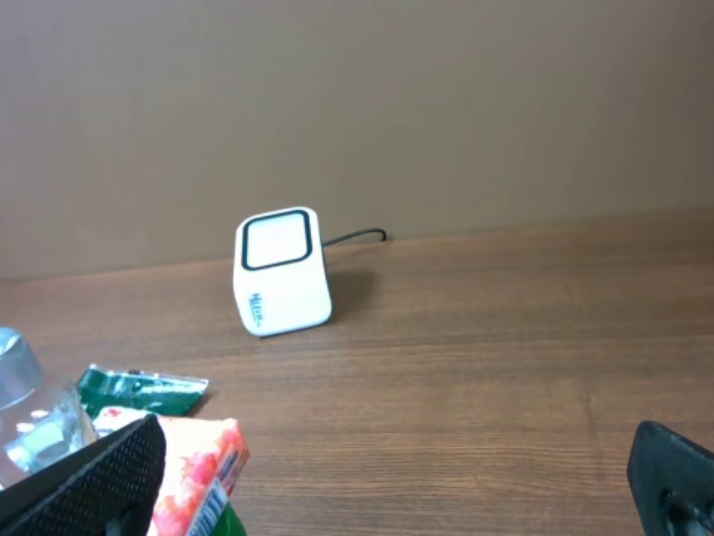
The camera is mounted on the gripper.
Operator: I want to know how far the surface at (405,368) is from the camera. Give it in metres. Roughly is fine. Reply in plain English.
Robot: The surface at (405,368) sits 0.40m from the camera.
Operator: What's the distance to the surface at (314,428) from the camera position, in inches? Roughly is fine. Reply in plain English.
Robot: The surface at (314,428) has a depth from the camera of 14in.
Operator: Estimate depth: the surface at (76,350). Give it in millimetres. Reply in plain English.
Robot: The range from the camera to the surface at (76,350) is 543mm.
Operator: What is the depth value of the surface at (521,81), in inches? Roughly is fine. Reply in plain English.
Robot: From the lens, the surface at (521,81) is about 20in away.
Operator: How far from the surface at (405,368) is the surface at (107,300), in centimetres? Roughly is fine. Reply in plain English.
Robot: The 3D distance between the surface at (107,300) and the surface at (405,368) comes to 44cm.
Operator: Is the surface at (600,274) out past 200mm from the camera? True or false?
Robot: true
